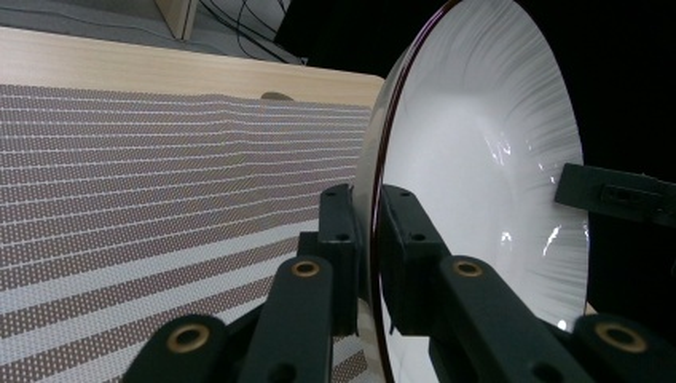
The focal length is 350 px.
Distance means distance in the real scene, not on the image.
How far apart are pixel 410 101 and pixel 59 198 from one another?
0.673ft

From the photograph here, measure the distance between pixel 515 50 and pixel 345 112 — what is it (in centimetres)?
27.7

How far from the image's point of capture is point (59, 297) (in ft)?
0.557

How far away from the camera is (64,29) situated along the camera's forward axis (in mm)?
1237

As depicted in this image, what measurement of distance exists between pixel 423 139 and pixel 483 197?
57 mm

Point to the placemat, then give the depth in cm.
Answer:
(161, 209), 22.7 cm

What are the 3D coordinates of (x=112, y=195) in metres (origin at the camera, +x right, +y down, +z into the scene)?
(-0.142, 0.002, 0.216)

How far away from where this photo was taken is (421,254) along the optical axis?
0.074 m

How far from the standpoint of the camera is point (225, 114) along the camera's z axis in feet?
1.042

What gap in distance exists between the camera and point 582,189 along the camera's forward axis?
0.624ft

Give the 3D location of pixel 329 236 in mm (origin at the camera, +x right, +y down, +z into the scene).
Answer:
(-2, 10, 78)

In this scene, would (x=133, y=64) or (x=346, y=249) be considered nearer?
(x=346, y=249)

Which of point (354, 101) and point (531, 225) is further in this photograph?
point (354, 101)

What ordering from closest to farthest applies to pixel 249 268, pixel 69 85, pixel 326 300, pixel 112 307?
pixel 326 300
pixel 112 307
pixel 249 268
pixel 69 85

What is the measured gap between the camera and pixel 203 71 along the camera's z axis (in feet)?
1.135

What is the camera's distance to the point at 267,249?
0.245 m

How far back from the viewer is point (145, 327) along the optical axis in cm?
17.9

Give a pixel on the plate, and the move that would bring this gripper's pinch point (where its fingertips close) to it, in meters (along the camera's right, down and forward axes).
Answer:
(485, 160), offset (0.069, -0.024, 0.071)
